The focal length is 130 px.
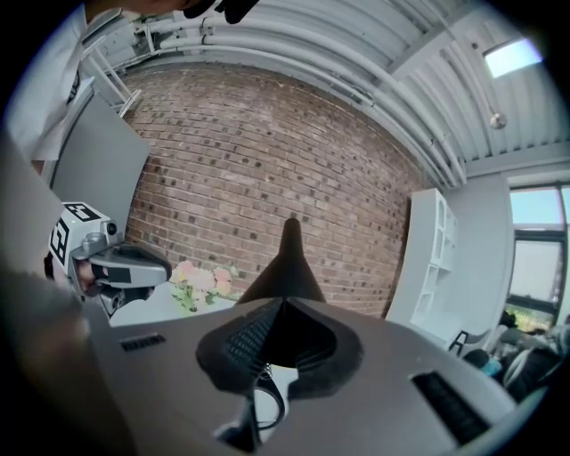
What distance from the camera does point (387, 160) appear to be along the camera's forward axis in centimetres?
103.9

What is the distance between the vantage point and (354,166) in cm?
92.5

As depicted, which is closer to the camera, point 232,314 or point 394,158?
point 232,314

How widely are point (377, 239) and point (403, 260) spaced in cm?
49.9

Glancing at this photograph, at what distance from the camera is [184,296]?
0.285 meters

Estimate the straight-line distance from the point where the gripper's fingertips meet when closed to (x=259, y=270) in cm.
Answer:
69.4

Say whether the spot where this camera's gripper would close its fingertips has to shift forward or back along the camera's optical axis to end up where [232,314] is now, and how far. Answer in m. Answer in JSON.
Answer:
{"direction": "back", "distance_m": 0.037}

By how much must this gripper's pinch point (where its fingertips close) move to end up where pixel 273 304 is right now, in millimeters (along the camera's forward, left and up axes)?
(-12, 2, -5)

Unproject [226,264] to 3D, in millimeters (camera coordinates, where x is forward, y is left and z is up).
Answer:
(713, 336, -207)

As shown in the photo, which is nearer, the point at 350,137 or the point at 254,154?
the point at 254,154

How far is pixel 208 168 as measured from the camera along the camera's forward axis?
2.237 feet

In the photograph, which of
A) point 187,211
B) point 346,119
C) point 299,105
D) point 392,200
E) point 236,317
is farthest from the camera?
point 392,200

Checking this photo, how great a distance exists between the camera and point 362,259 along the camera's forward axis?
3.086 ft

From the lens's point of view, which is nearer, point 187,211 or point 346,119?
point 187,211

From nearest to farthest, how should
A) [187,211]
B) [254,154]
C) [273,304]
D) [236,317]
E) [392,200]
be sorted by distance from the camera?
[236,317] < [273,304] < [187,211] < [254,154] < [392,200]

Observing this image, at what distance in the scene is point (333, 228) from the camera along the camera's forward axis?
87.2 cm

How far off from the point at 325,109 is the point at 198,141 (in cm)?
100.5

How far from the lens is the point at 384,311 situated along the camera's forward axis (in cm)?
103.4

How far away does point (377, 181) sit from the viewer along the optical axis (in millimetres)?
986

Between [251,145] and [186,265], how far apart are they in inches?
29.59

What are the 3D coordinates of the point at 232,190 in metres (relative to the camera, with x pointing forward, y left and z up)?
(0.717, 0.305, 0.219)

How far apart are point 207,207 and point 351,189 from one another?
96.1 cm

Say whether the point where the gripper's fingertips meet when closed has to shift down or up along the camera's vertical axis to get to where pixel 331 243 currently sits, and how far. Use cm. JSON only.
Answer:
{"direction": "down", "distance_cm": 4.7}

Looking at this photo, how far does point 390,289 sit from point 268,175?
1472 mm

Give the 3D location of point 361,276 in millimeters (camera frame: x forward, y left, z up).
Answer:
(940, -590, -375)

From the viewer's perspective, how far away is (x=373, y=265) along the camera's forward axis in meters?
0.972

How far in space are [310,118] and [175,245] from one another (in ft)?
4.110
